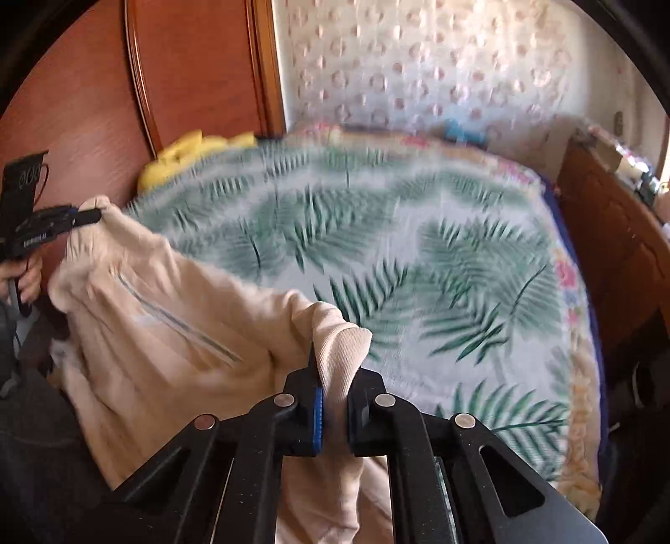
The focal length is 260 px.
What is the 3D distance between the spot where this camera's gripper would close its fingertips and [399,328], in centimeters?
5.6

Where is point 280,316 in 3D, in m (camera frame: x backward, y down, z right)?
(-0.128, 0.016, -0.028)

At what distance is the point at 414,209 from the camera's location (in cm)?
26.0

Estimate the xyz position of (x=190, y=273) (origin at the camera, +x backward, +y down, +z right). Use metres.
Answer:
(-0.155, -0.007, -0.097)

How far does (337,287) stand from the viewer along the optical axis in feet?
0.629

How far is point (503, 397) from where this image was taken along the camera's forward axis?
0.420 feet

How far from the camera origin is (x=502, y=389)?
5.17 inches

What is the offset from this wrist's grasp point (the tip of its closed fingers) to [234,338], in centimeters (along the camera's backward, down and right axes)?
(-0.5, -0.7, -5.7)

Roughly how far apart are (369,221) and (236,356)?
0.175 metres

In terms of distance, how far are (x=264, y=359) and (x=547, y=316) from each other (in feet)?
0.717

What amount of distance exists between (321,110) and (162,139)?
4.997 ft

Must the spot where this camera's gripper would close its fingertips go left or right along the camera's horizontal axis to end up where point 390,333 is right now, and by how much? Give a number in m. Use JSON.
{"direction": "right", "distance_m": 0.034}

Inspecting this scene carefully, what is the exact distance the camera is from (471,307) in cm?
17.6

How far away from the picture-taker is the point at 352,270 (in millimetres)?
203

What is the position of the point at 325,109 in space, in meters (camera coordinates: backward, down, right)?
(-1.820, -1.465, -0.081)

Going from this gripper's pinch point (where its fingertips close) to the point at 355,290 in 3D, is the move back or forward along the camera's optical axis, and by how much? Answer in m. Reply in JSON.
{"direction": "forward", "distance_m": 0.061}

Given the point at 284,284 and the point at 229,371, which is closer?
the point at 229,371

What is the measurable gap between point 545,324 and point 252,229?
0.920 feet

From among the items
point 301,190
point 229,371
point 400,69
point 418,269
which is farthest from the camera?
point 400,69

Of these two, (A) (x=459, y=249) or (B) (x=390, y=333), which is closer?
(B) (x=390, y=333)

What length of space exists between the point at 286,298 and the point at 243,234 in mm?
139

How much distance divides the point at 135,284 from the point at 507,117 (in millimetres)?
2075

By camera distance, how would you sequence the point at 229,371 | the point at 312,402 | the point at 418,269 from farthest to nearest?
the point at 418,269
the point at 229,371
the point at 312,402

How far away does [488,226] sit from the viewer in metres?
0.242

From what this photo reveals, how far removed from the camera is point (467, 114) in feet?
4.533

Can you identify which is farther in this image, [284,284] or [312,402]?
[284,284]

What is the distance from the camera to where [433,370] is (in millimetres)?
146
